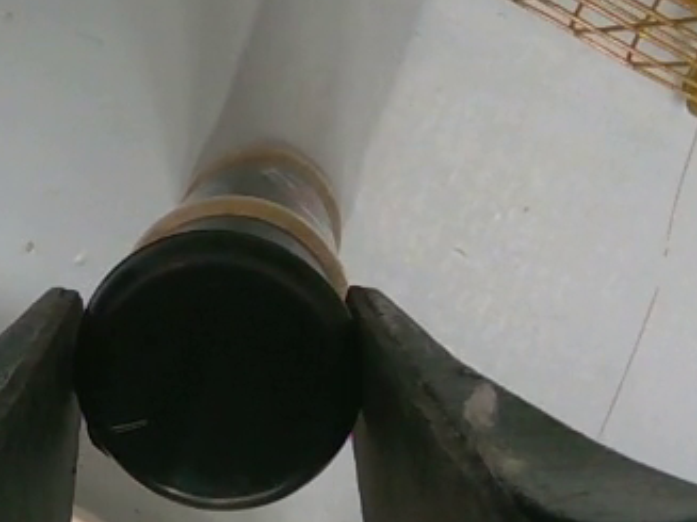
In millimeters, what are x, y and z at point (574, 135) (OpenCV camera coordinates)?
(54, -31, 231)

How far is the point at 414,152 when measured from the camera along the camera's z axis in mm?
228

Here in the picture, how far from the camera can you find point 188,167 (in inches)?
8.77

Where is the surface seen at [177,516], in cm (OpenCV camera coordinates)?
(-4.6, 6.9, 24.6)

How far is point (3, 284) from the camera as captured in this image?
0.225 meters

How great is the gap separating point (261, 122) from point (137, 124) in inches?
1.19

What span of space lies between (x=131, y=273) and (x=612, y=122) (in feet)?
0.481

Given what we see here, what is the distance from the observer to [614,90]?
22.9 cm

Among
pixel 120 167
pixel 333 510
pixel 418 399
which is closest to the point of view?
pixel 418 399

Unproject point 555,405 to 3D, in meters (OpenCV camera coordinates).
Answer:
(0.052, 0.037, 0.248)

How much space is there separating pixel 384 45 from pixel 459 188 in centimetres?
4.0

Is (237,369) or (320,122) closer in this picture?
(237,369)

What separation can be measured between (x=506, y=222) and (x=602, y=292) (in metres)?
0.031

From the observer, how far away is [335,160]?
226mm

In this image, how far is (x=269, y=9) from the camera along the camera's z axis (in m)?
0.215

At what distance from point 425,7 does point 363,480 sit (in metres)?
0.125

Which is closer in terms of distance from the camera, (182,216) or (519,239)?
(182,216)

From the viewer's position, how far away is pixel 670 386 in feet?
0.821

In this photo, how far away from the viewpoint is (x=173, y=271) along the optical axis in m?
0.122

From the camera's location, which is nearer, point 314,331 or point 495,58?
point 314,331

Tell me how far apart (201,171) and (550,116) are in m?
0.086

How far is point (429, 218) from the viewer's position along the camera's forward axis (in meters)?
0.232

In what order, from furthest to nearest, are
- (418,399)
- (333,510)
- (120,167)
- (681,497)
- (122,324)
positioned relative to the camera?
(333,510), (120,167), (122,324), (418,399), (681,497)
